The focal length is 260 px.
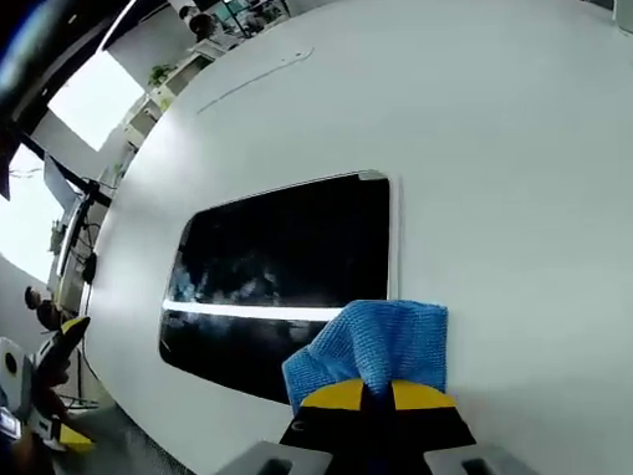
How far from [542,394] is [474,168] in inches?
5.99

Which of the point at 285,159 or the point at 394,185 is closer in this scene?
the point at 394,185

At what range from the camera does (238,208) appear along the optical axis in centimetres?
23.8

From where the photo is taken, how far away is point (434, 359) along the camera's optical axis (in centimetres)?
10.1

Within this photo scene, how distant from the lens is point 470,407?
9.6cm

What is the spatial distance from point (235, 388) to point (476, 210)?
20.3 centimetres

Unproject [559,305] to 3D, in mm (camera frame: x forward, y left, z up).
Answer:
(94, -132, -35)

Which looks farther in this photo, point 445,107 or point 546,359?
point 445,107

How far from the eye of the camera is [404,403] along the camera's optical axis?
0.08m

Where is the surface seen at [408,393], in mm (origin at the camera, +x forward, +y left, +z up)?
(83, -34, -60)

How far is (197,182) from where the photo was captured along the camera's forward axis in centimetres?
32.0

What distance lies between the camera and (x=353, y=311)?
0.11 metres

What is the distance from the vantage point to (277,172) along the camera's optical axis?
24.0 centimetres

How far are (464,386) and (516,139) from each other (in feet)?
0.59

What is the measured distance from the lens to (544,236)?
0.372 ft

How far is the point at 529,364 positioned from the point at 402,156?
166mm

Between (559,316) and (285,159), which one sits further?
(285,159)

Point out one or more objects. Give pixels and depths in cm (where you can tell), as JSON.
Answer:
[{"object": "blue cloth", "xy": [373, 347], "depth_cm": 10.0}, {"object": "mirror", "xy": [280, 279]}]
